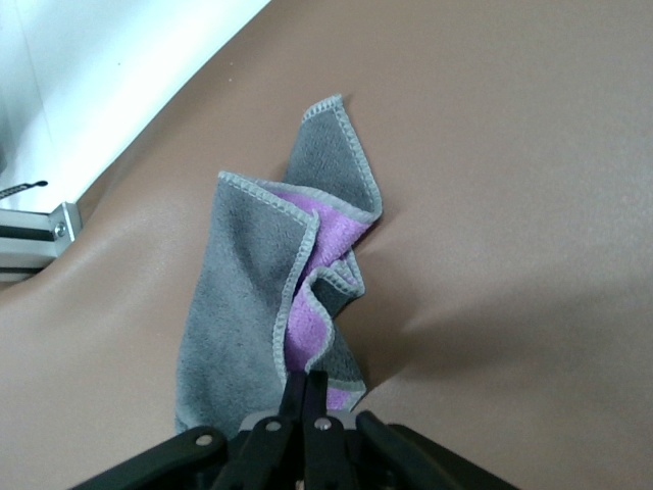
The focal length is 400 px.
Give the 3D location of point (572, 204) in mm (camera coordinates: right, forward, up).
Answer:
(98, 157, 17)

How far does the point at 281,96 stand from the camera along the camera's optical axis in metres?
0.22

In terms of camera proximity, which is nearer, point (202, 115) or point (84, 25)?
point (202, 115)

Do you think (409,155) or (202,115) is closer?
(409,155)

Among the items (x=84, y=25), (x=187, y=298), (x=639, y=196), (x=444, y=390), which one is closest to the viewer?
(x=639, y=196)

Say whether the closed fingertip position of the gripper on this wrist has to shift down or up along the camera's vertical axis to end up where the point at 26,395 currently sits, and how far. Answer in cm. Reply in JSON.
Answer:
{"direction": "down", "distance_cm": 5.4}

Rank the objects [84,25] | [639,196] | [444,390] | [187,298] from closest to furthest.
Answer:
[639,196] → [444,390] → [187,298] → [84,25]

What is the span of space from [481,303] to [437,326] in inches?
0.84

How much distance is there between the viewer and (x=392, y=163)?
0.628 feet

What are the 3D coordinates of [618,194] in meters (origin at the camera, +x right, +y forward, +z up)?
(0.112, 0.151, 0.020)

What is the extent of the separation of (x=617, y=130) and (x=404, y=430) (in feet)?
0.46

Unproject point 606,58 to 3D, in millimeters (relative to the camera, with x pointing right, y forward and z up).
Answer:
(111, 157, 75)

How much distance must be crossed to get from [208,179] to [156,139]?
5.6 centimetres

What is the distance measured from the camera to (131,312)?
0.26 meters

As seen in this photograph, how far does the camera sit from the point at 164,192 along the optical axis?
0.835 feet

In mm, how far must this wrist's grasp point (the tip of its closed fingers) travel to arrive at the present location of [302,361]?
13

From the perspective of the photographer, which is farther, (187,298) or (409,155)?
(187,298)

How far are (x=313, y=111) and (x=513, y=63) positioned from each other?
0.311ft

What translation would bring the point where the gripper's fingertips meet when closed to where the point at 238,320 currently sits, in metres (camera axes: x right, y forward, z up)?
(-0.033, 0.027, 0.024)

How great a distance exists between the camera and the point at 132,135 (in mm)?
280

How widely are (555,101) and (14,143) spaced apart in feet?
1.39

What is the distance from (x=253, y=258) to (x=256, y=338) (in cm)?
3.8

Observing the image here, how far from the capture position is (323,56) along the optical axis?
0.21m

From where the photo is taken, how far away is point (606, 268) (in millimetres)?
151

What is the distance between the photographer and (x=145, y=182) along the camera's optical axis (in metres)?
0.26

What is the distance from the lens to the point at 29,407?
29.6 cm

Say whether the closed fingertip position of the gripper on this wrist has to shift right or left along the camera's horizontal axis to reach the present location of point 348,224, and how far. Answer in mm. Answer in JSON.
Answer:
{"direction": "right", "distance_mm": 19}
